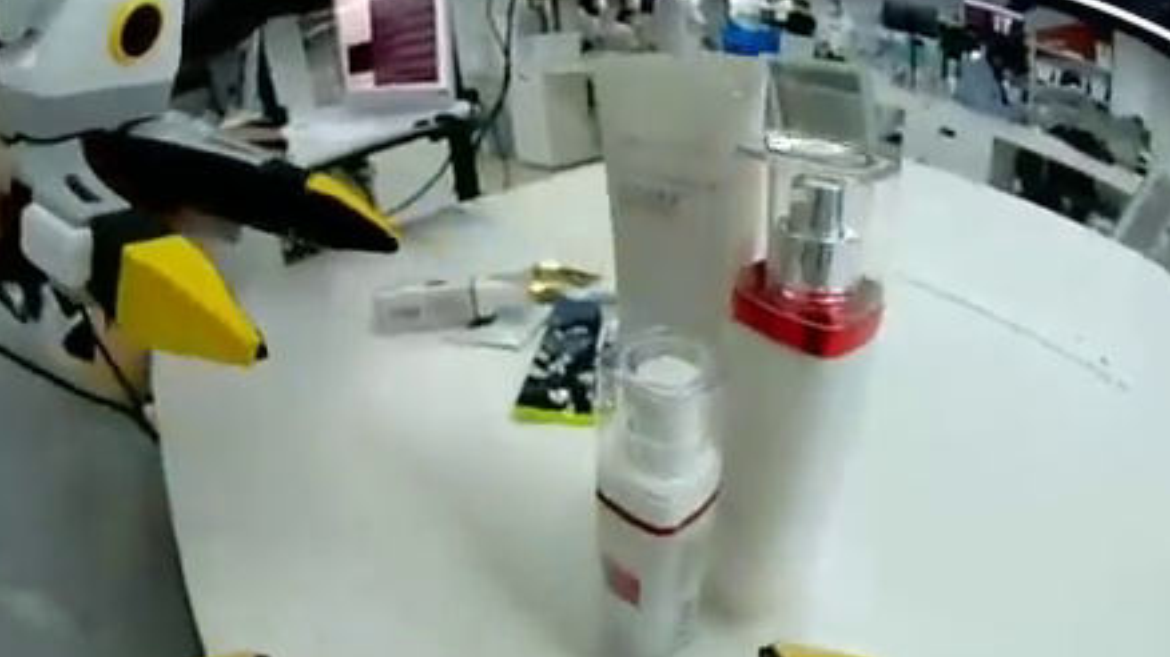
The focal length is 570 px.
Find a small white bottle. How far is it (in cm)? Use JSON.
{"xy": [658, 474], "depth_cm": 13.6}
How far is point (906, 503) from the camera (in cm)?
22.6
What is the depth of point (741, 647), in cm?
19.0
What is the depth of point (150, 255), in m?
0.13
